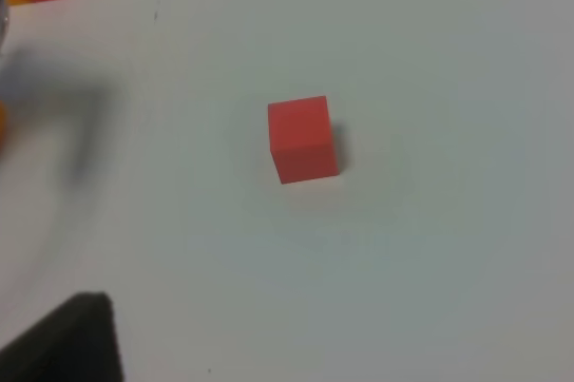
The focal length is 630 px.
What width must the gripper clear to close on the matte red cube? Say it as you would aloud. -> Four centimetres.
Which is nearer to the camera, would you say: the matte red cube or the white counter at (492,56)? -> The matte red cube.
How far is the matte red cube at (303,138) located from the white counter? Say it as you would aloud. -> Seventeen centimetres.
